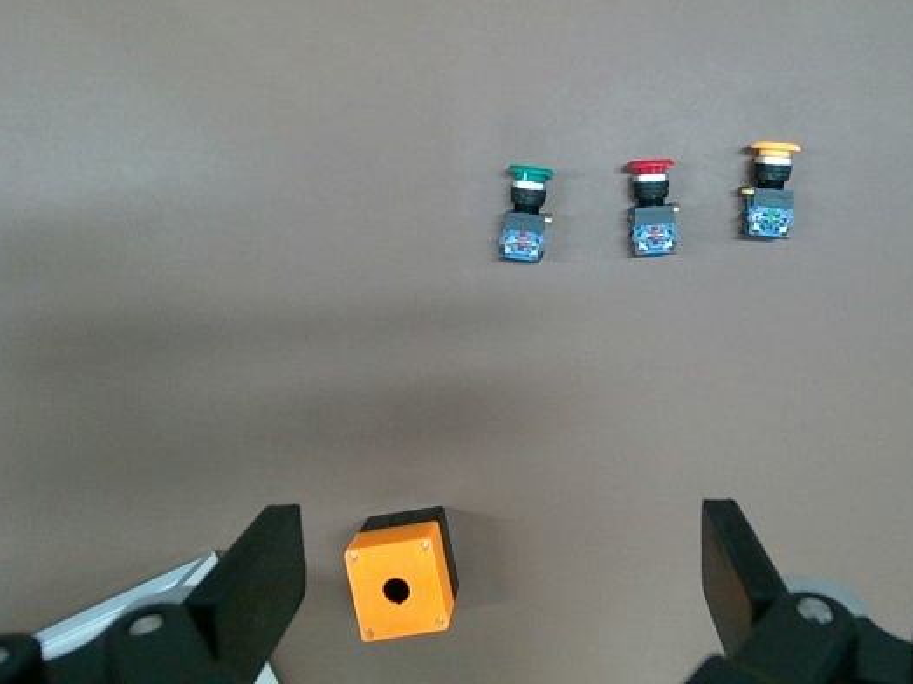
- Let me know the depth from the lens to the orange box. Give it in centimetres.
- 53.3 centimetres
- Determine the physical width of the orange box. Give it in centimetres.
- 8.3 centimetres
